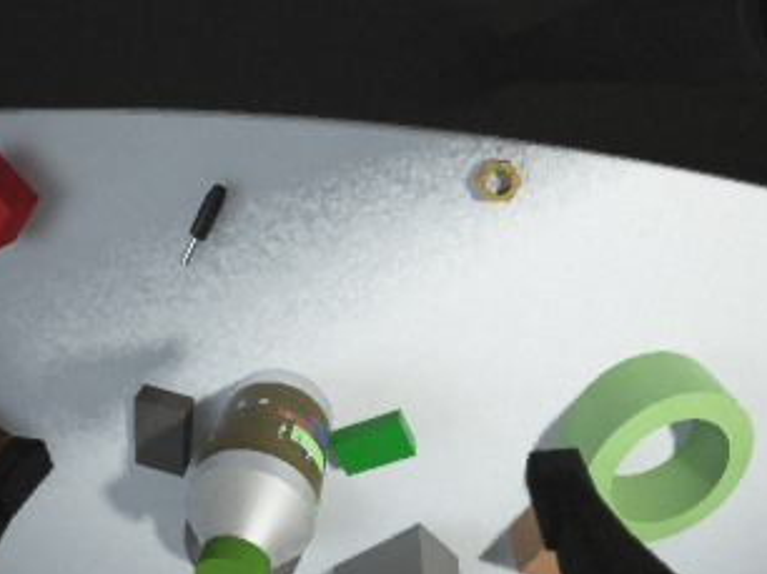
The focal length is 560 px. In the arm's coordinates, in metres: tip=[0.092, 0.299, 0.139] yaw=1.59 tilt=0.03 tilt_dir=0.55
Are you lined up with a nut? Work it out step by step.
Nut: at (510, 186)
Where the gripper would land: (343, 229)
Offset right in the image ≈ 0.081 m
Offset up in the image ≈ 0.020 m
Image right, in the arm's axes = (cos(yaw), sin(yaw)) = (cos(1.59), sin(1.59)) = (-0.019, 1.000)
Image up, in the arm's axes = (-sin(yaw), cos(yaw)) = (-1.000, -0.019)
Move = offset right × image right + offset up × image up = 0.081 × (-0.019, 1.000) + 0.020 × (-1.000, -0.019) = (-0.022, 0.081) m
Target = tip + move = (0.092, 0.299) + (-0.022, 0.081) = (0.070, 0.380) m
Distance to move = √((-0.022)² + 0.081²) = 0.084 m
Lined up (within 0.02 m)? 0.084 ≥ 0.02, so no
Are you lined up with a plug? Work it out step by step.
Plug: at (206, 219)
Where the gripper would land: (343, 229)
Offset right in the image ≈ -0.068 m
Offset up in the image ≈ 0.010 m
Image right, in the arm's axes = (cos(yaw), sin(yaw)) = (cos(1.59), sin(1.59)) = (-0.019, 1.000)
Image up, in the arm's axes = (-sin(yaw), cos(yaw)) = (-1.000, -0.019)
Move = offset right × image right + offset up × image up = -0.068 × (-0.019, 1.000) + 0.010 × (-1.000, -0.019) = (-0.009, -0.068) m
Target = tip + move = (0.092, 0.299) + (-0.009, -0.068) = (0.083, 0.231) m
Distance to move = √((-0.009)² + (-0.068)²) = 0.069 m
Lined up (within 0.02 m)? 0.069 ≥ 0.02, so no
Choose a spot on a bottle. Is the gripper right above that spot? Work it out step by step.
Bottle: at (259, 482)
Where the gripper would land: (343, 229)
Offset right in the image ≈ -0.035 m
Offset up in the image ≈ -0.082 m
Image right, in the arm's axes = (cos(yaw), sin(yaw)) = (cos(1.59), sin(1.59)) = (-0.019, 1.000)
Image up, in the arm's axes = (-sin(yaw), cos(yaw)) = (-1.000, -0.019)
Move = offset right × image right + offset up × image up = -0.035 × (-0.019, 1.000) + (-0.082) × (-1.000, -0.019) = (0.083, -0.033) m
Target = tip + move = (0.092, 0.299) + (0.083, -0.033) = (0.175, 0.266) m
Distance to move = √(0.083² + (-0.033)²) = 0.089 m
Lined up (within 0.02 m)? 0.089 ≥ 0.02, so no
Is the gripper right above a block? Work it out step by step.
Block: at (374, 442)
Where the gripper would land: (343, 229)
Offset right in the image ≈ 0.010 m
Offset up in the image ≈ -0.117 m
Image right, in the arm's axes = (cos(yaw), sin(yaw)) = (cos(1.59), sin(1.59)) = (-0.019, 1.000)
Image up, in the arm's axes = (-sin(yaw), cos(yaw)) = (-1.000, -0.019)
Move = offset right × image right + offset up × image up = 0.010 × (-0.019, 1.000) + (-0.117) × (-1.000, -0.019) = (0.117, 0.012) m
Target = tip + move = (0.092, 0.299) + (0.117, 0.012) = (0.209, 0.311) m
Distance to move = √(0.117² + 0.012²) = 0.118 m
Lined up (within 0.02 m)? 0.118 ≥ 0.02, so no
